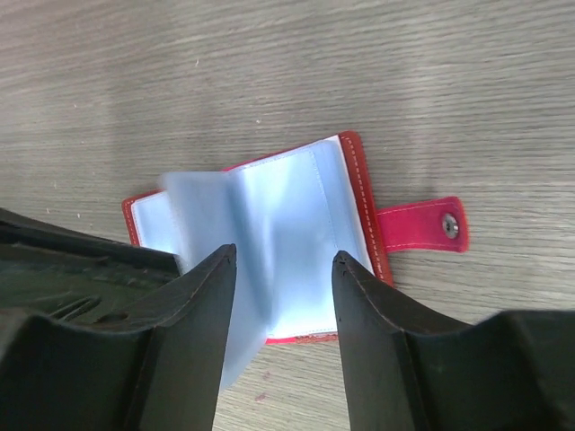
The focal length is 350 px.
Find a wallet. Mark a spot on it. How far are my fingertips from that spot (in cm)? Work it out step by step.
Where the fingertips would meet: pixel (282, 257), depth: about 14.9 cm
Wallet: pixel (292, 206), depth: about 18.1 cm
Ahead = object depth - fingertip depth = 18.1 - 14.9 = 3.2 cm
Right of the fingertips: about 0.5 cm
Down from the fingertips: about -2.2 cm
Total distance = sqrt(ahead^2 + right^2 + down^2) = sqrt(3.2^2 + 0.5^2 + (-2.2)^2) = 3.9 cm
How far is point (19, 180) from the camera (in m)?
0.277
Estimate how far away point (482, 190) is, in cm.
15.3
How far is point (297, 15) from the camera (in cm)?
17.7
